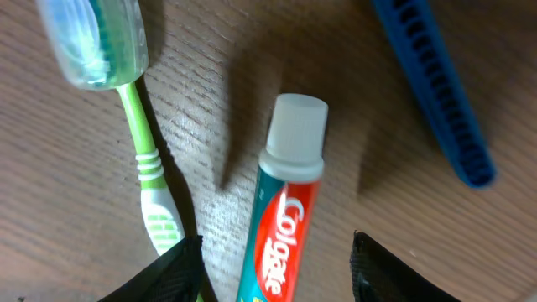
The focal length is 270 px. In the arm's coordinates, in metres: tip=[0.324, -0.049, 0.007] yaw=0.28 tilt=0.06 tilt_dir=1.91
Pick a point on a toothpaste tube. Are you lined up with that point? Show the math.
Toothpaste tube: pixel (291, 164)
Going straight down, the gripper lands at: (267, 247)
Offset right in the picture ≈ 0.008 m
Offset up in the picture ≈ 0.030 m
Picture right, in the arm's axes = (cos(yaw), sin(yaw)) = (cos(0.28), sin(0.28)) = (0.961, 0.276)
Picture up, in the arm's axes = (-sin(yaw), cos(yaw)) = (-0.276, 0.961)
Move = offset right * picture right + offset up * picture up = 0.008 * (0.961, 0.276) + 0.030 * (-0.276, 0.961) = (-0.001, 0.031) m
Target = tip + move = (0.324, -0.049) + (-0.001, 0.031) = (0.323, -0.018) m
Distance to move = sqrt((-0.001)^2 + 0.031^2) = 0.031 m
Lined up (within 0.02 m)? 0.031 >= 0.02, so no
